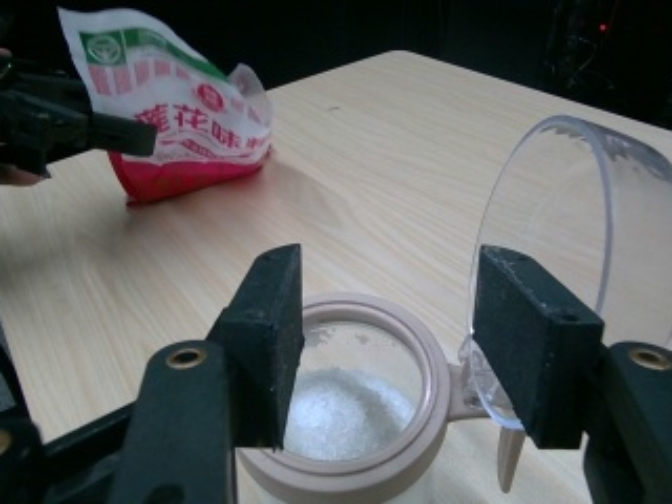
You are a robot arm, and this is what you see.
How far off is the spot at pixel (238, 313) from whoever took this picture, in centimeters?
7.5 cm
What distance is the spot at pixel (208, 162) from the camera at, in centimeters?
39.2 cm
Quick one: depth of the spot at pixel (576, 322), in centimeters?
6.7 cm
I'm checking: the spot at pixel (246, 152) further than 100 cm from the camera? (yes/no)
no
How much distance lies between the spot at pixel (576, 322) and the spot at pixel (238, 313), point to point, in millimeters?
53 mm
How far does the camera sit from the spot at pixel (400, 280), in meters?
0.322 m
